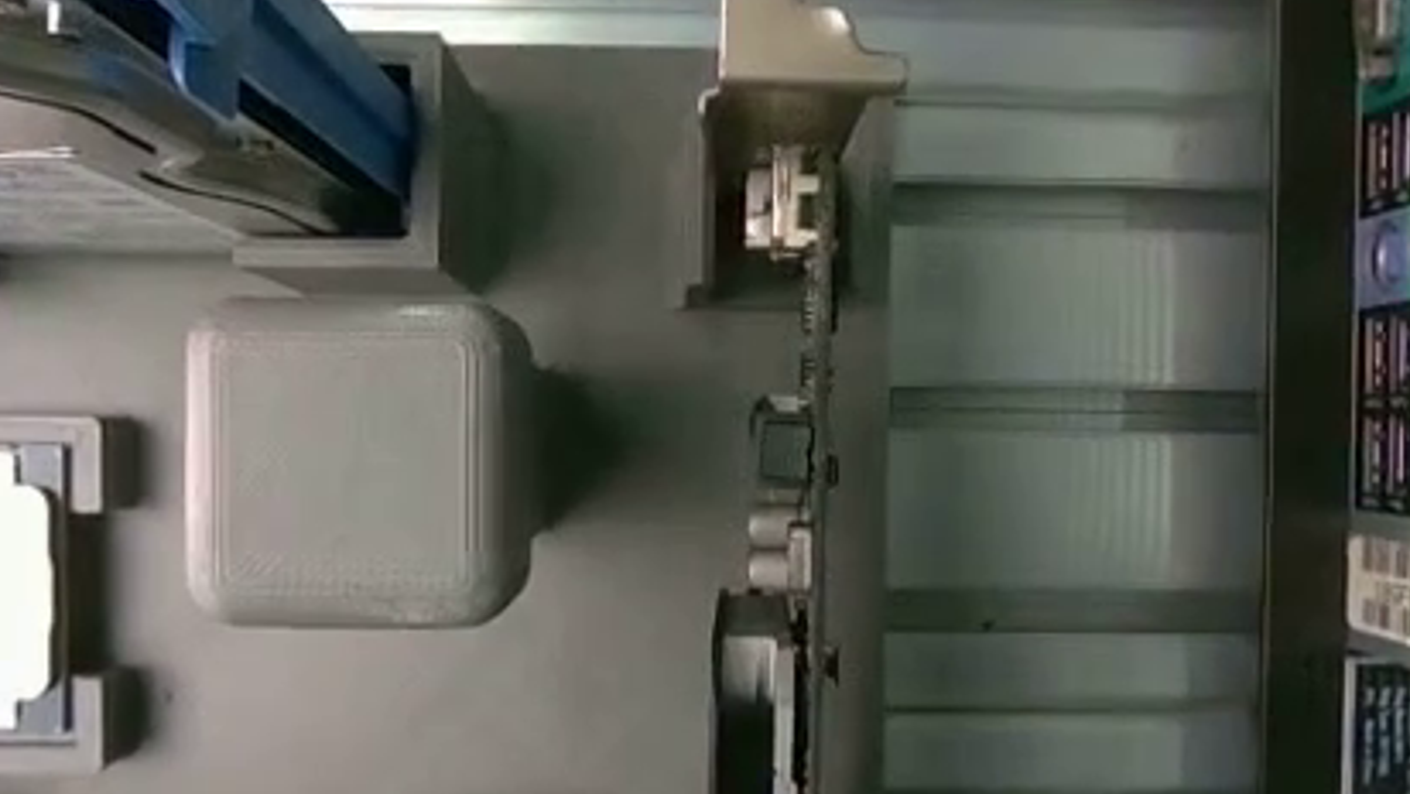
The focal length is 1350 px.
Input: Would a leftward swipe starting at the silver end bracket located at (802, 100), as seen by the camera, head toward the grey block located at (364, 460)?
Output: yes
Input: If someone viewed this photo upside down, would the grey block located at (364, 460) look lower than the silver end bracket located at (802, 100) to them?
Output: no
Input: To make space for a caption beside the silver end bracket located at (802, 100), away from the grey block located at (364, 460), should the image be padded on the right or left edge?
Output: right
